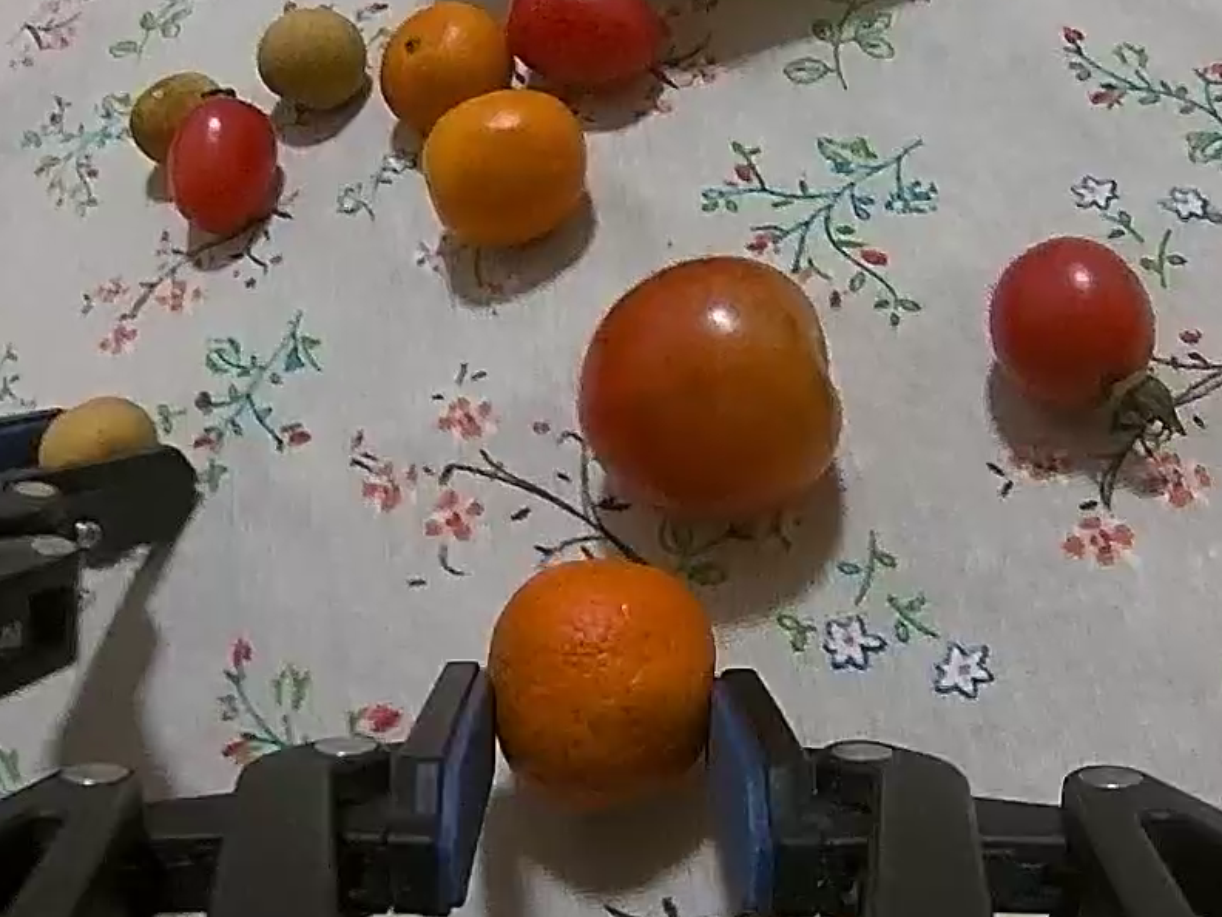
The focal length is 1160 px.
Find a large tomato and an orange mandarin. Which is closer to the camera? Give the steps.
Large tomato: at (708, 382), depth ≈ 17.0 cm
Orange mandarin: at (604, 670), depth ≈ 13.7 cm
Comparison: 13.7 < 17.0
Closer: orange mandarin
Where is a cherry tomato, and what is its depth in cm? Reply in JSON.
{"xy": [1071, 320], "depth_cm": 17.3}
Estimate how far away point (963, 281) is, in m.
0.208
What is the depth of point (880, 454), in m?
0.195
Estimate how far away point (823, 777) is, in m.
0.106
